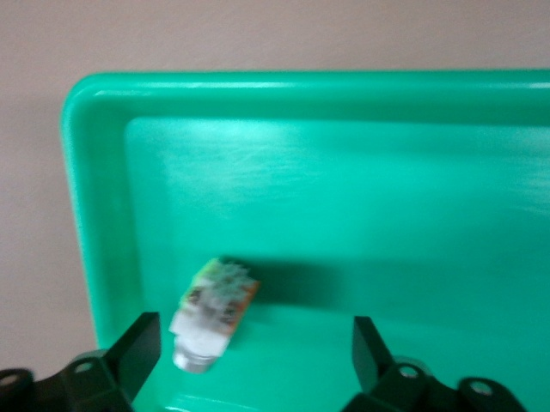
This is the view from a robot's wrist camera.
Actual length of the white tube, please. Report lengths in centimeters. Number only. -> 6.7
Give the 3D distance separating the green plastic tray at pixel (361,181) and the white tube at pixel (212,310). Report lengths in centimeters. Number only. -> 9.8
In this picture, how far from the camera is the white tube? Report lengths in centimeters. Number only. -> 16.6
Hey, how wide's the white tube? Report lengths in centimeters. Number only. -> 3.1
